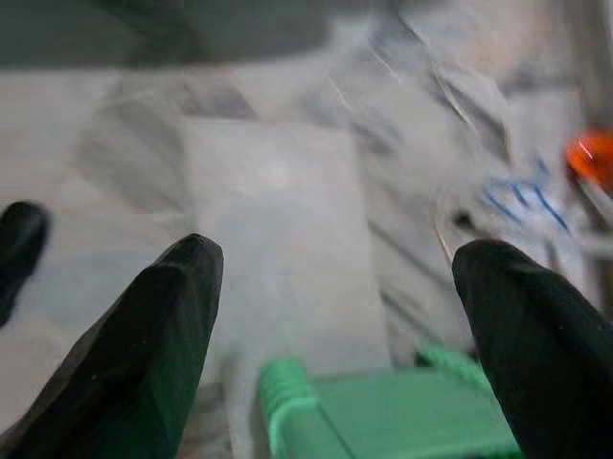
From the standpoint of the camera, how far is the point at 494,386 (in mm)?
82

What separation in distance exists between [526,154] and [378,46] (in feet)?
1.246

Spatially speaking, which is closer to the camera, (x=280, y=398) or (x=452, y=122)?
(x=280, y=398)

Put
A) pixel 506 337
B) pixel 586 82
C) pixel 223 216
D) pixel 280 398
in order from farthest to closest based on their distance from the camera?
pixel 586 82 → pixel 223 216 → pixel 280 398 → pixel 506 337

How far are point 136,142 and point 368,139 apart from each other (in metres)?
0.407

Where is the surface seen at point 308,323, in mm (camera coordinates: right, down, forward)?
(5, 169, 683)

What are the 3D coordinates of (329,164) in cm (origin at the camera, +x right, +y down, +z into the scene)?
(4.3, -11.3, 71.0)

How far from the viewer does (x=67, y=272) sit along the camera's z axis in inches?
23.76

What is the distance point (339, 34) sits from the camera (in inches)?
29.84

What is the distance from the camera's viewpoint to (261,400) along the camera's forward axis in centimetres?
60.0

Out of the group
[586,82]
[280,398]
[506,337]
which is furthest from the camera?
[586,82]

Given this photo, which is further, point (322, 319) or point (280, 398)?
point (322, 319)

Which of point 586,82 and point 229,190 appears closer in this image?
point 229,190

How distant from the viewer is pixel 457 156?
77.9cm

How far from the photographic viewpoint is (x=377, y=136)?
0.740 m

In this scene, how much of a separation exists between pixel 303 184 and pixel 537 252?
51.4 centimetres

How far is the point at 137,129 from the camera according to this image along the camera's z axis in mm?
641

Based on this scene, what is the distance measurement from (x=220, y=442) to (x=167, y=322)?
2.219 ft

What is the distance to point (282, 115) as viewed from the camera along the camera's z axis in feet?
2.300

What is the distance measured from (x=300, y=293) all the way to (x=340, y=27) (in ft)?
1.706

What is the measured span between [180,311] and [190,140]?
0.633 m

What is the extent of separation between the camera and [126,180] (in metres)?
0.628

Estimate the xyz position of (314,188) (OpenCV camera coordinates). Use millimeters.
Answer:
(15, -68, 699)
